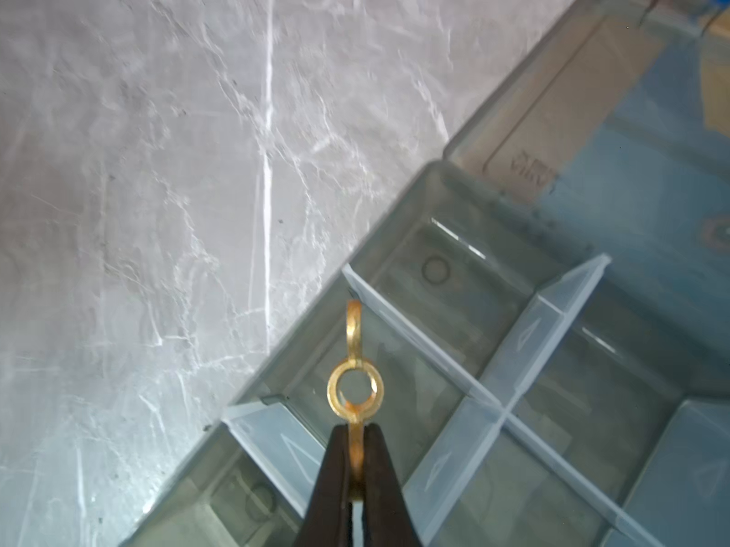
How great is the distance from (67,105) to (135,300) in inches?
7.17

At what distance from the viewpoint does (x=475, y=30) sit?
0.22 m

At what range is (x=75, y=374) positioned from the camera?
18.0 centimetres

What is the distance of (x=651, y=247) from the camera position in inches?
6.54

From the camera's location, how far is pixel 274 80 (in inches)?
8.81

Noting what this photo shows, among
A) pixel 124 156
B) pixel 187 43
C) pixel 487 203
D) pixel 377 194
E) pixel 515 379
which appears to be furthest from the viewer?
pixel 187 43

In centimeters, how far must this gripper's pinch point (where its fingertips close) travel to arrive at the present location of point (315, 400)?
6.9

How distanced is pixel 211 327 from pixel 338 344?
77 mm

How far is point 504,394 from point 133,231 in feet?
0.77

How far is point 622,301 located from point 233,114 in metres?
0.25

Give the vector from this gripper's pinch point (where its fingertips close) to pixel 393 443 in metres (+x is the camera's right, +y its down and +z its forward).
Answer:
(0.018, 0.030, 0.057)

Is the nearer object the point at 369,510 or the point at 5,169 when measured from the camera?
the point at 369,510

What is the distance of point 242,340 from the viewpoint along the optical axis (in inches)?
6.92

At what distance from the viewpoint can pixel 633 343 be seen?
0.14m

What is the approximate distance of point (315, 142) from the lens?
206mm

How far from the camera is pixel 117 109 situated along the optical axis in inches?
9.16

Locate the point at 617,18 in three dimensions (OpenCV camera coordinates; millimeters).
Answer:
(167, -158, 203)

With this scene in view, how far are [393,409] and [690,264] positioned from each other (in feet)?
0.55

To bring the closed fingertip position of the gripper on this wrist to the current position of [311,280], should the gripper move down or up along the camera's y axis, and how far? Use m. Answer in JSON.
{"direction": "up", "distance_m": 0.044}

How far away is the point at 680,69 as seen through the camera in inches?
7.51

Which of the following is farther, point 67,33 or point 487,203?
point 67,33

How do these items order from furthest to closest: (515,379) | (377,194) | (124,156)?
(124,156) → (377,194) → (515,379)

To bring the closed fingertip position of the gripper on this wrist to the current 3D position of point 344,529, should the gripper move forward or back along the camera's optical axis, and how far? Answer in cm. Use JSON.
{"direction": "back", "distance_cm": 3.5}

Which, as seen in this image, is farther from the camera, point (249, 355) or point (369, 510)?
point (249, 355)

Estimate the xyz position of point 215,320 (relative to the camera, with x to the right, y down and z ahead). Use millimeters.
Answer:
(-89, 26, 180)

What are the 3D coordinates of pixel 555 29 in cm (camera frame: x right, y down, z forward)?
(12.3, -14.9, 19.9)

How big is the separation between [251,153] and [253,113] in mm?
32
